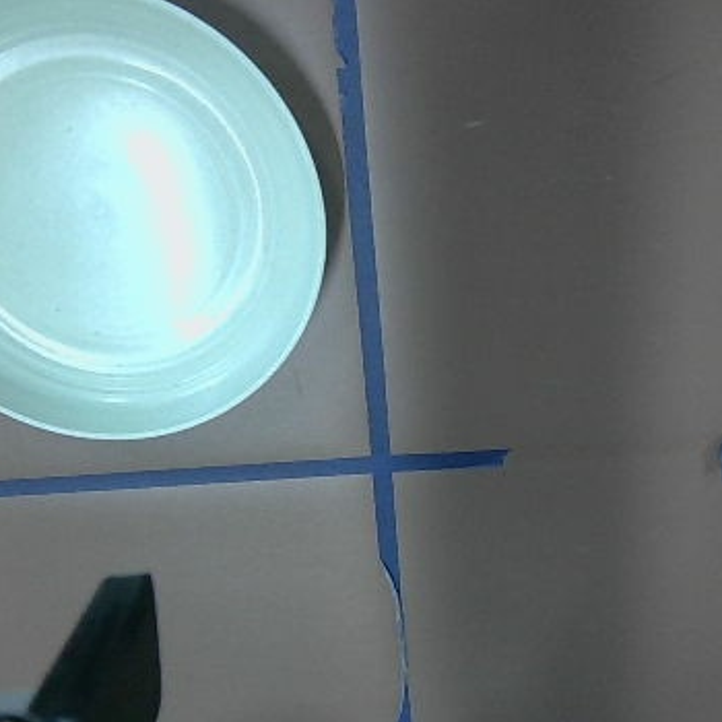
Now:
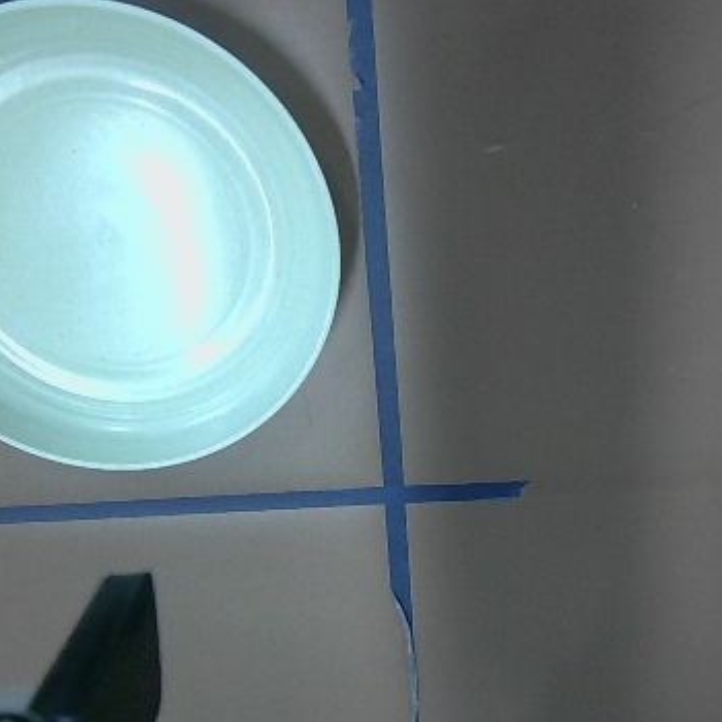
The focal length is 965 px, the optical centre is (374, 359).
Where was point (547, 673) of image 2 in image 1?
[532, 638]
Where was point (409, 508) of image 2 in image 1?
[396, 477]
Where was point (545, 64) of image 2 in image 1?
[521, 42]
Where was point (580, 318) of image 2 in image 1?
[558, 289]
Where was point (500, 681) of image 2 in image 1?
[486, 647]
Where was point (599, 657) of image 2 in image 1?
[582, 622]
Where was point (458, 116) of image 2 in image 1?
[439, 93]
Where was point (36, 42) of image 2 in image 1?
[31, 23]
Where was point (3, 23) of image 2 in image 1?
[0, 5]
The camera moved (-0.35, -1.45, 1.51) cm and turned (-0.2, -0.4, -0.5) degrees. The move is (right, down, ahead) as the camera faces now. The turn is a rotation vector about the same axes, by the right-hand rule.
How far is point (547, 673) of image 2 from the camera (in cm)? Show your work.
Match in image 1: (532, 638)
Lens distortion: small
With the camera's turn undone = (532, 638) rotated by (0.2, 0.4, 0.5) degrees = (536, 636)
Parallax in y = 636 - 673 = -37 px
Pixels from centre = 636 - 359 = 277 px
Depth = (focal length * move down - pixels from centre * move ahead) / parallax = (965 * (-1.45) - 277 * 1.51) / (-37) = (-1399.25 - 418.27) / (-37) = -1817.52 / (-37) = 49.1 cm
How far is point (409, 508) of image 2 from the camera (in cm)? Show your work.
Match in image 1: (396, 477)
Lens distortion: small
With the camera's turn undone = (396, 477) rotated by (0.2, 0.4, 0.5) degrees = (402, 474)
Parallax in y = 474 - 508 = -34 px
Pixels from centre = 474 - 359 = 115 px
Depth = (focal length * move down - pixels from centre * move ahead) / parallax = (965 * (-1.45) - 115 * 1.51) / (-34) = (-1399.25 - 173.65) / (-34) = -1572.9 / (-34) = 46.3 cm
